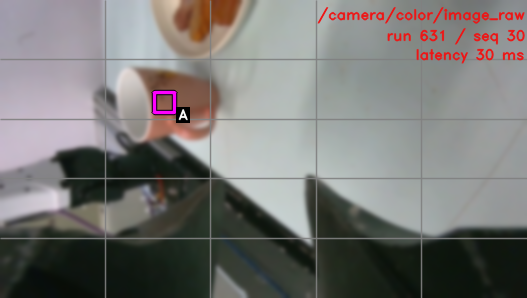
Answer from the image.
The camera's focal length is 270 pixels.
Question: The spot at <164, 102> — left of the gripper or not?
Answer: yes

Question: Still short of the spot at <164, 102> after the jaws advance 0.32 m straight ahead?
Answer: no

